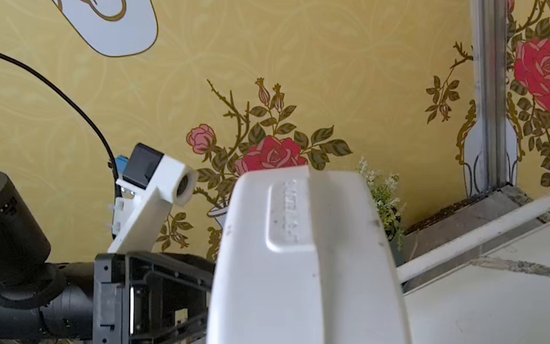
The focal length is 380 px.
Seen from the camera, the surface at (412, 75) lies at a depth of 711mm.
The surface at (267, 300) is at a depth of 70mm.
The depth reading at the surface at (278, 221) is 84mm.
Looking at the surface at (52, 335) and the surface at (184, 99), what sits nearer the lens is the surface at (52, 335).
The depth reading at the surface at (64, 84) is 599mm.
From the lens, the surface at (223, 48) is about 626mm away.
